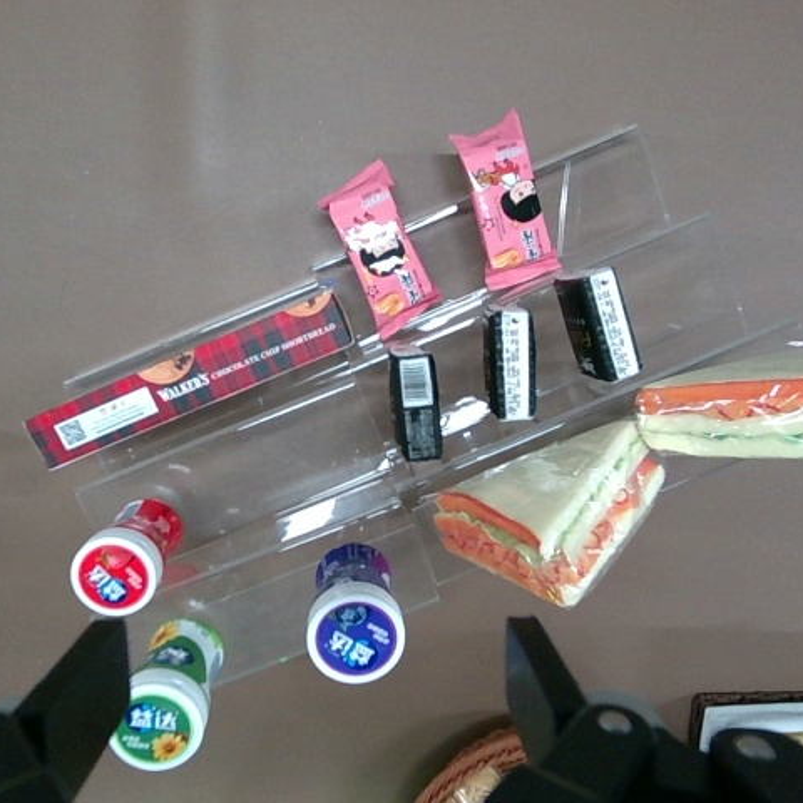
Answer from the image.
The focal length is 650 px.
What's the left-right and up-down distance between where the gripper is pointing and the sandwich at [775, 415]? 9.6 inches right, 0.7 inches up
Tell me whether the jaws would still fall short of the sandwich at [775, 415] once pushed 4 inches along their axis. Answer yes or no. yes
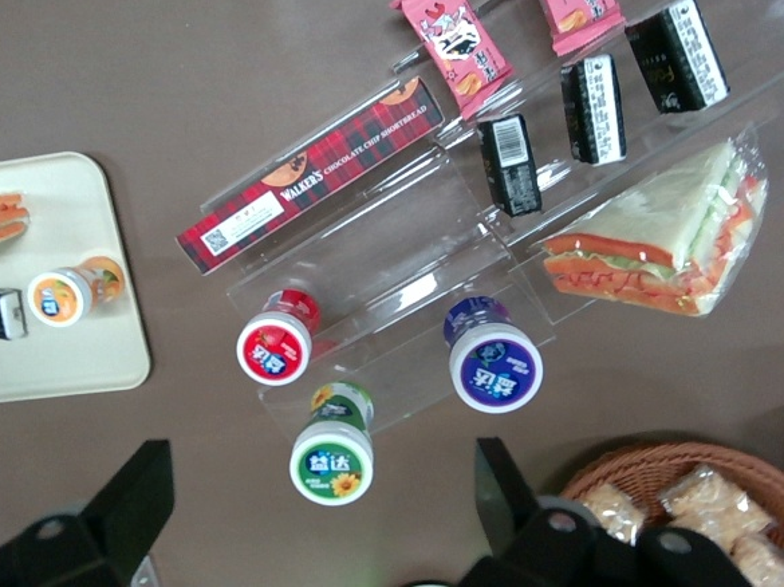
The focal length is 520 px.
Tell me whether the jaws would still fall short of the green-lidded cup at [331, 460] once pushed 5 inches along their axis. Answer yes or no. yes
